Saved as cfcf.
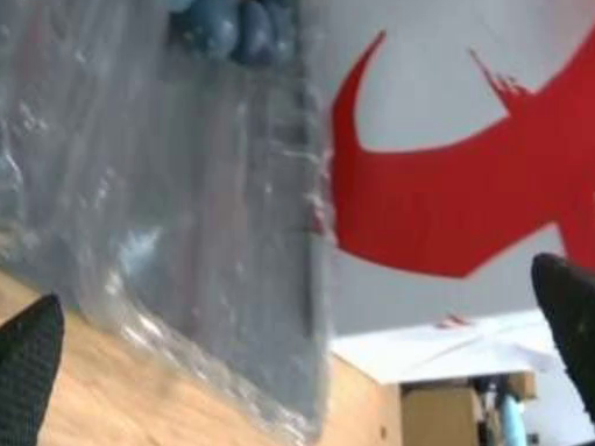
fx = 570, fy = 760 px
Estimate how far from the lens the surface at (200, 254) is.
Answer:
21.7 centimetres.
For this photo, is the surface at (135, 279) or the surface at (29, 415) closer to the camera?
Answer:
The surface at (29, 415).
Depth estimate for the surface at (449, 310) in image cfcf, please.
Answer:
30.0 centimetres.
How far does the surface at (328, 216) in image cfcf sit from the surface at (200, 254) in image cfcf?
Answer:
12.5 centimetres.
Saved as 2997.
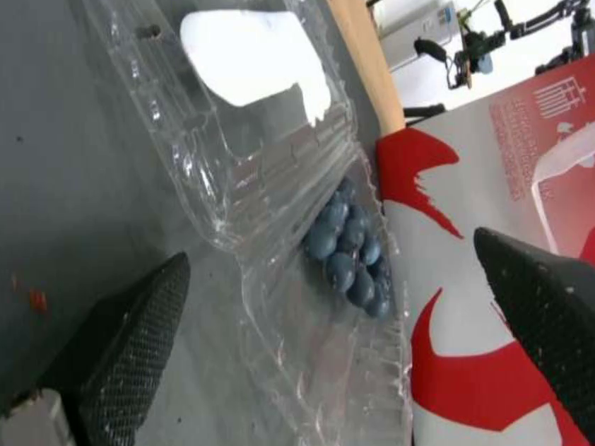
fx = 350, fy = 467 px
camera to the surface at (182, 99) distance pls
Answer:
15.8 centimetres.
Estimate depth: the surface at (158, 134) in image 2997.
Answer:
14.1 centimetres.
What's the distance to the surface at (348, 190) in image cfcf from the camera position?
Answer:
32.6 centimetres.
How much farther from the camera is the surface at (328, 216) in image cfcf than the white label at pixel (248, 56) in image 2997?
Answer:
11.6 centimetres.
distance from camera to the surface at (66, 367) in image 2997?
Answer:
7.5 centimetres.
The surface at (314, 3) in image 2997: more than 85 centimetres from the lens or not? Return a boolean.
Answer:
False
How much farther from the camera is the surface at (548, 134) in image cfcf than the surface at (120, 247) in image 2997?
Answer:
17.6 centimetres.
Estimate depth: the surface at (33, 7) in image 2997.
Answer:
10.6 centimetres.
